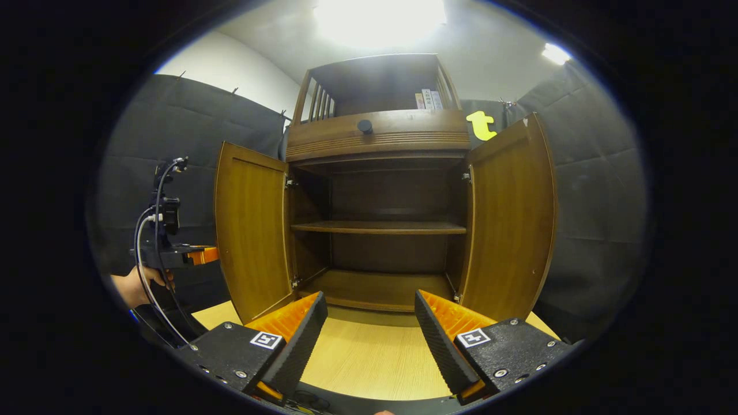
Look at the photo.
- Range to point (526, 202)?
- Depth: 21.3 centimetres.
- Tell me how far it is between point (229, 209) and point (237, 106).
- They're about 127.9 centimetres apart.
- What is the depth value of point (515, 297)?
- Point (515, 297) sits about 20.7 centimetres away.
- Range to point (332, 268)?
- Point (332, 268) sits about 93.0 centimetres away.
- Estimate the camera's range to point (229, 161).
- Roughly 31.8 centimetres.
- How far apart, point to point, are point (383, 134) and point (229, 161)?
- Estimated: 41.3 centimetres.
